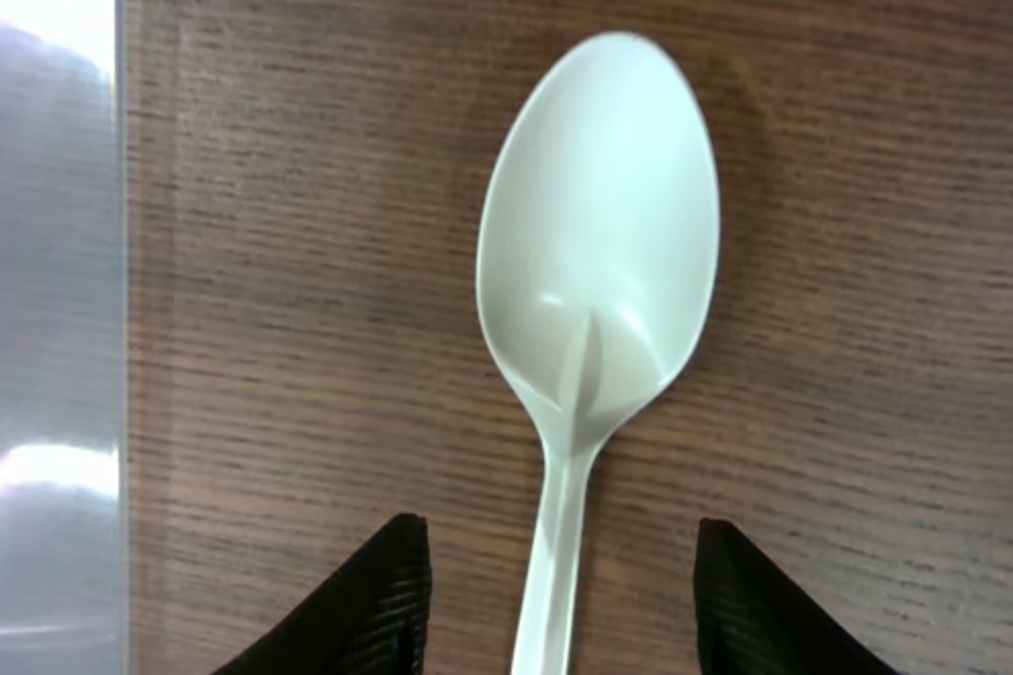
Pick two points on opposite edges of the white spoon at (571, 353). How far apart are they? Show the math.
Real span ≈ 3.2 cm
Endpoints: (492, 353), (690, 353)
Apparent span = 690 − 492 = 198 px
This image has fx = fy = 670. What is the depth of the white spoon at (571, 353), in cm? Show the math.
Depth = focal length × real span ÷ apparent span = 670 × 3.2 ÷ 198 = 10.8 cm
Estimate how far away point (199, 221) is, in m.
0.12
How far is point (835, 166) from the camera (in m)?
0.11
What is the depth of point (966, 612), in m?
0.12
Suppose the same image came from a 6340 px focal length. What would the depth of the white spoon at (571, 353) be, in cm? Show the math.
Depth = focal length × real span ÷ apparent span = 6340 × 3.2 ÷ 198 = 102.5 cm
